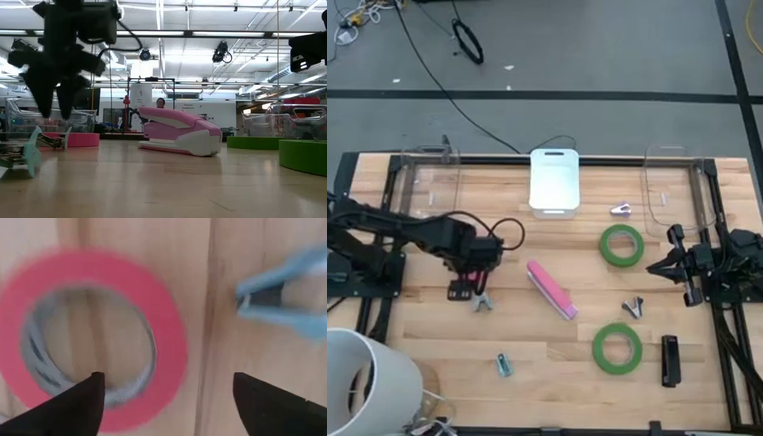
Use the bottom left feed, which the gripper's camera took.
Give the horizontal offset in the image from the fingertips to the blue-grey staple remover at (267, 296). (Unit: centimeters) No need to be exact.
6 centimetres right or so.

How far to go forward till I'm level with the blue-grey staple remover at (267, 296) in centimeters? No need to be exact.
About 4 centimetres.

